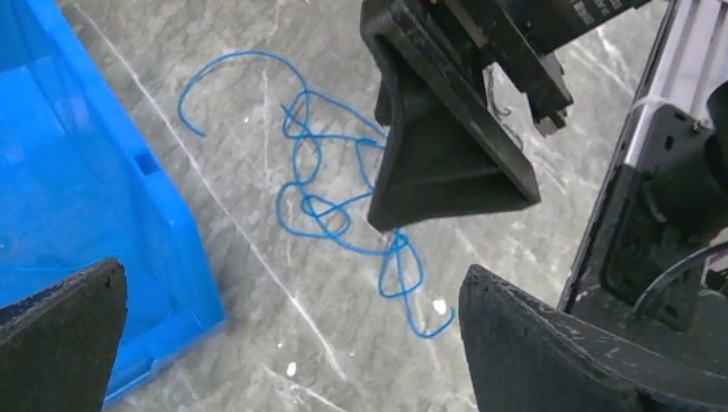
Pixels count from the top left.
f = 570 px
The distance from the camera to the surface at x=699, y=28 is 58.9 centimetres.
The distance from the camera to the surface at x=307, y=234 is 36.6 centimetres.
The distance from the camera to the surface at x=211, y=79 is 39.6 centimetres.
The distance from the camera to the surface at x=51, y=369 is 10.1 centimetres.
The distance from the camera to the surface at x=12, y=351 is 8.8 centimetres.
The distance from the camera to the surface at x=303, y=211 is 37.3 centimetres.
